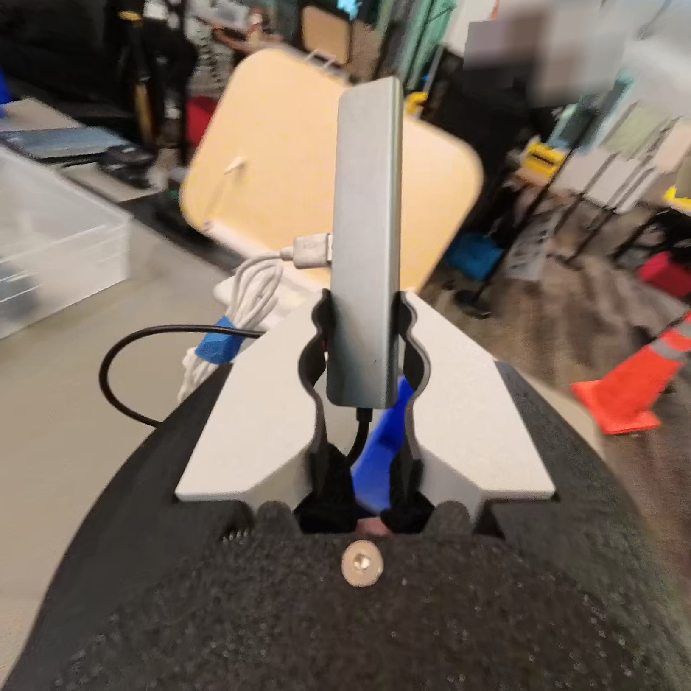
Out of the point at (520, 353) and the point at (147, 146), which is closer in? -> point at (147, 146)
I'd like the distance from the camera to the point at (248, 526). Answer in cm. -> 7
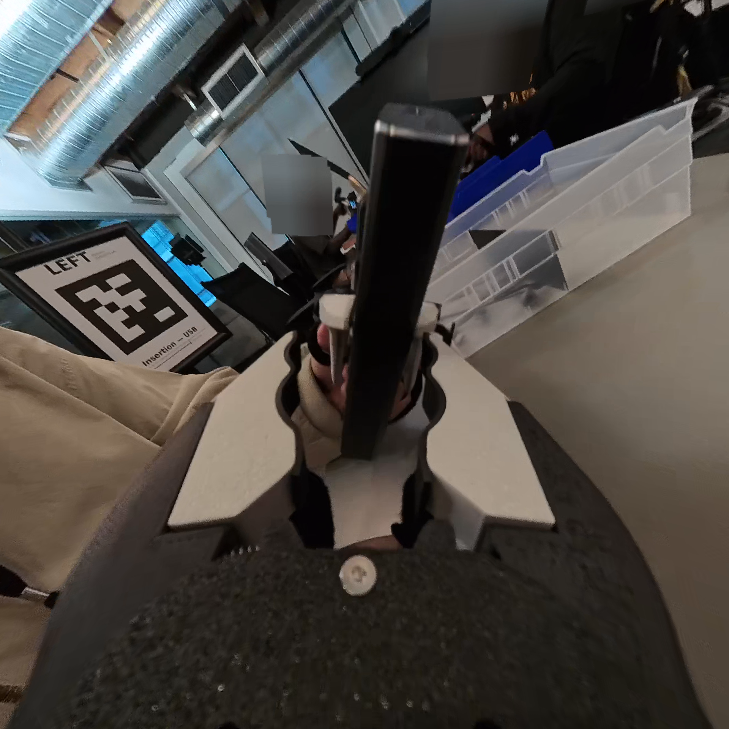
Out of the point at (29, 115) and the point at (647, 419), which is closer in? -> point at (647, 419)
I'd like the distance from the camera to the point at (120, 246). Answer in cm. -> 62
